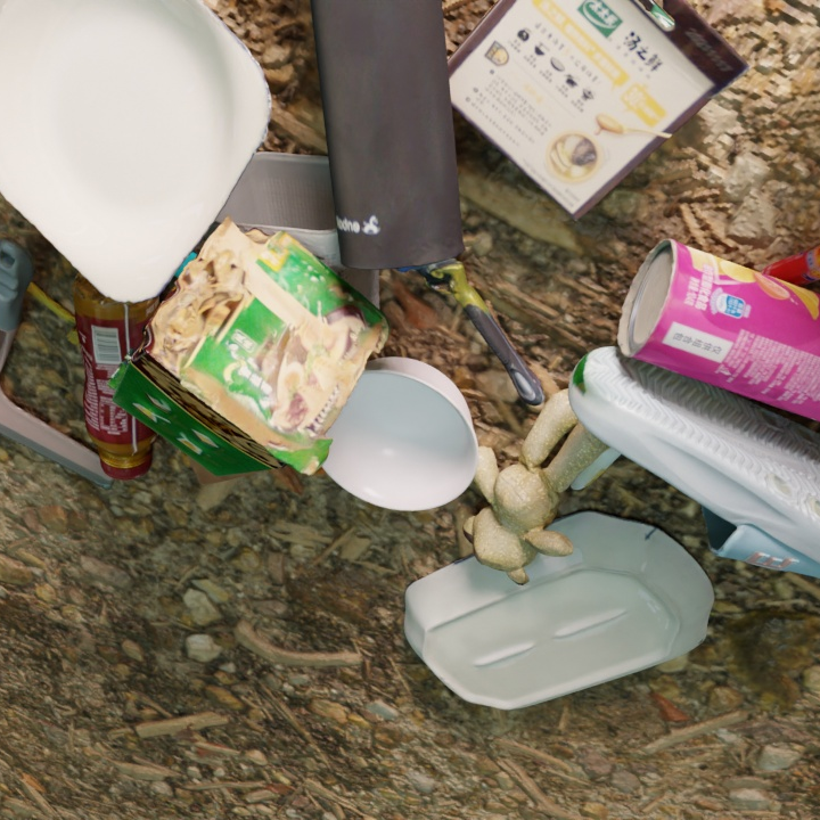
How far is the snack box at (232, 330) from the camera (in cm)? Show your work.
Edge pixels: (317, 259), (194, 459)
True size ≈ 13.3 cm
Size in the image = √((317 − 194)² + (459 − 259)²) = 235 px
Focal length ≈ 1050 px
Distance from the camera = focal length × true size / size in the image = 1050 × 13.3 / 235 = 59.4 cm
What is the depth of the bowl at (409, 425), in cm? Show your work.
Edge pixels: (327, 435), (476, 435)
True size ≈ 10.1 cm
Size in the image = 476 − 327 = 149 px
Distance from the camera = focal length × true size / size in the image = 1050 × 10.1 / 149 = 71.2 cm
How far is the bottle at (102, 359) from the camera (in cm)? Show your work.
Edge pixels: (115, 301), (115, 479)
True size ≈ 13.1 cm
Size in the image = 479 − 301 = 178 px
Distance from the camera = focal length × true size / size in the image = 1050 × 13.1 / 178 = 77.3 cm
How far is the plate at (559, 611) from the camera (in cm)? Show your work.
Edge pixels: (420, 658), (696, 561)
True size ≈ 23.2 cm
Size in the image = √((696 − 420)² + (658 − 561)²) = 293 px
Distance from the camera = focal length × true size / size in the image = 1050 × 23.2 / 293 = 83.1 cm
